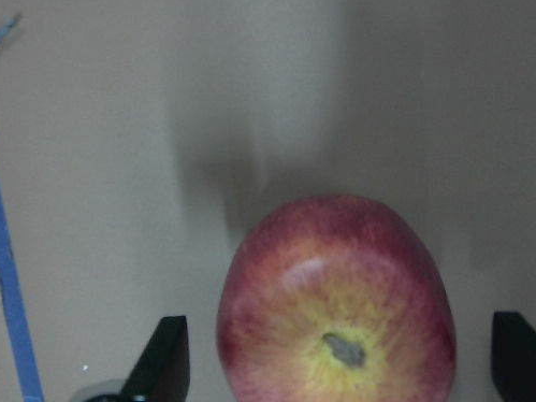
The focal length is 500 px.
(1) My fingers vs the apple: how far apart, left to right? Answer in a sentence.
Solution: Lining my fingers up with the apple takes a sideways move of 0.1in left.
